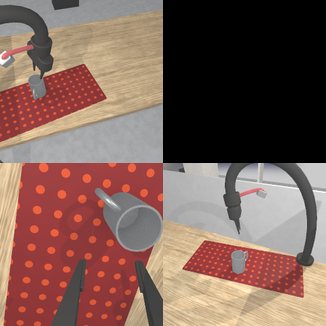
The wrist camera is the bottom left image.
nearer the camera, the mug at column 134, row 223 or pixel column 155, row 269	The mug at column 134, row 223
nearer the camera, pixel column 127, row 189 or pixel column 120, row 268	Pixel column 127, row 189
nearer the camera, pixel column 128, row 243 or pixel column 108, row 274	Pixel column 128, row 243
